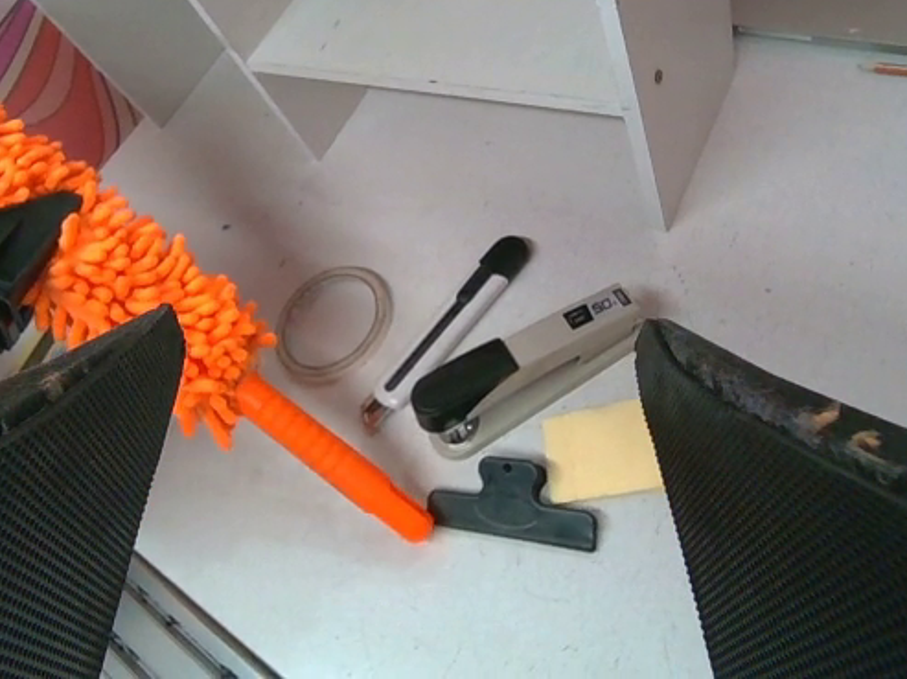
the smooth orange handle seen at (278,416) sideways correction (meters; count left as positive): 0.078
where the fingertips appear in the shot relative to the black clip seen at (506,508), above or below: above
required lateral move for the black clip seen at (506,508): right
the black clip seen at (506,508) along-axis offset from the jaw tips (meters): 0.067
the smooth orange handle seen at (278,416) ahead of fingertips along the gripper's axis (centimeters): 10.5
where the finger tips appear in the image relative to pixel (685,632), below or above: above
